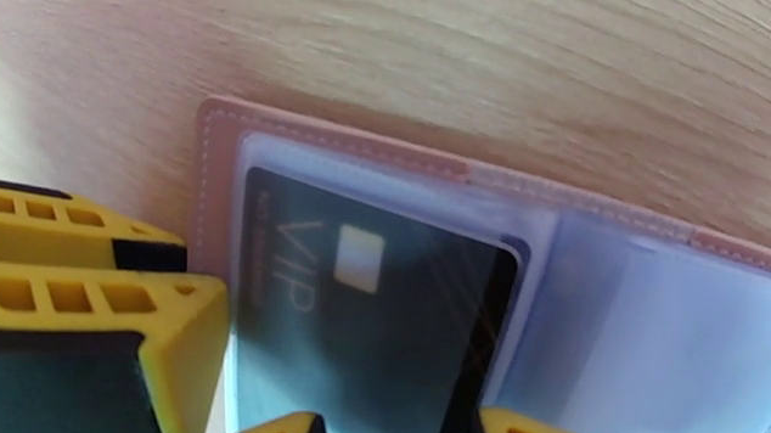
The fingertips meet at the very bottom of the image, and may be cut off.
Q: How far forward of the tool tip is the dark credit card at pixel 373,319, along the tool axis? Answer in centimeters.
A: 1.2 centimeters.
